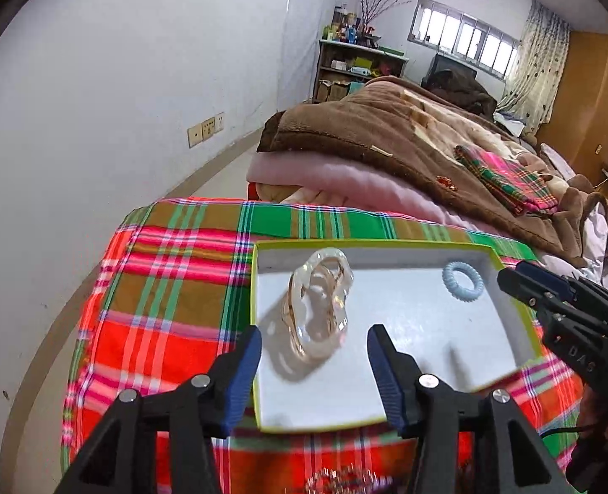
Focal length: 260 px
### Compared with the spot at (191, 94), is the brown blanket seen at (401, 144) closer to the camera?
Yes.

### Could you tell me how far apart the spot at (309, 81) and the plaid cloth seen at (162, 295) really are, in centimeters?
A straight line from the spot at (309, 81) to the plaid cloth seen at (162, 295) would be 216.8 cm long.

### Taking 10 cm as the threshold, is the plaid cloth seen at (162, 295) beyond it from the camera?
Yes.

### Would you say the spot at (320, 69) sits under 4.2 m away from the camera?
Yes.

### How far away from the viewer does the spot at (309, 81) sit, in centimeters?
In this image, the depth of the spot at (309, 81) is roughly 183.3 cm.

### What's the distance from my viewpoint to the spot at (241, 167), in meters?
The spot at (241, 167) has a depth from the camera of 1.301 m.

